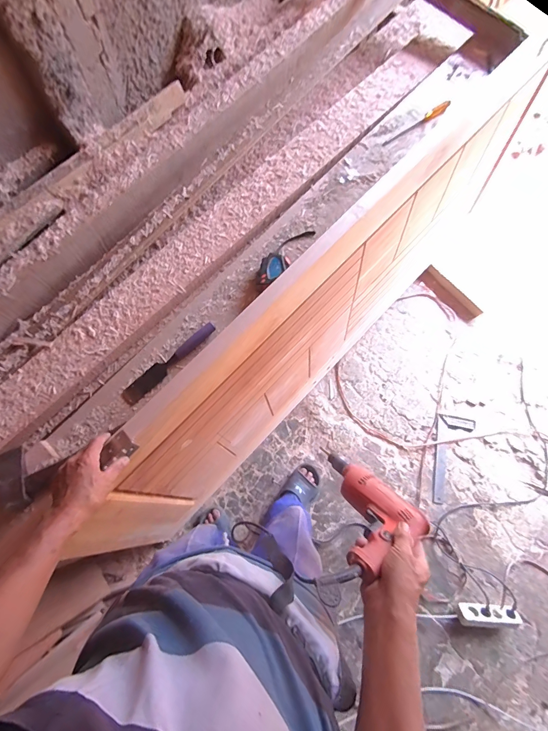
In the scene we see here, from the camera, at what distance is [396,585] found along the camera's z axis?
436 mm

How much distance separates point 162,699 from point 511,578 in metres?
1.514

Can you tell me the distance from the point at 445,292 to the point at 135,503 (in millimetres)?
1510

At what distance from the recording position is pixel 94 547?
736 millimetres

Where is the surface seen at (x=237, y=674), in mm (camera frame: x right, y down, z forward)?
(-29, 246, 257)

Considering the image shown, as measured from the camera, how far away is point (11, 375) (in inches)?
28.42

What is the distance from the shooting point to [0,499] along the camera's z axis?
60.1cm

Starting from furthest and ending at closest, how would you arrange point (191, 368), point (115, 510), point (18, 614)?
point (115, 510), point (191, 368), point (18, 614)

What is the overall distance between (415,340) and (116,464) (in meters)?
1.319

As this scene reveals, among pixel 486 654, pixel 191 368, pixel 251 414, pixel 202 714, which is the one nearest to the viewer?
pixel 202 714

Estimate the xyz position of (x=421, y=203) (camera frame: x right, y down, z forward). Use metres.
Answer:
(0.393, -0.432, 0.977)

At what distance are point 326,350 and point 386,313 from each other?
0.483m

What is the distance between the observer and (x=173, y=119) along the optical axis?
939mm

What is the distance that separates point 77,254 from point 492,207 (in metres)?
1.670

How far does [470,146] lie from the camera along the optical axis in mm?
967

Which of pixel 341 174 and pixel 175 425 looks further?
pixel 341 174

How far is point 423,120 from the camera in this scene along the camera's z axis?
0.952 metres

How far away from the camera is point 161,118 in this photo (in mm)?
927

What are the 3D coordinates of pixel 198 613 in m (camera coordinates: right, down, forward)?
(-0.074, 0.244, 0.318)

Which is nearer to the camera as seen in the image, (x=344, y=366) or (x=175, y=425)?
(x=175, y=425)

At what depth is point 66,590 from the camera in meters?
1.089

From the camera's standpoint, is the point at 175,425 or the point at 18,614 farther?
the point at 175,425
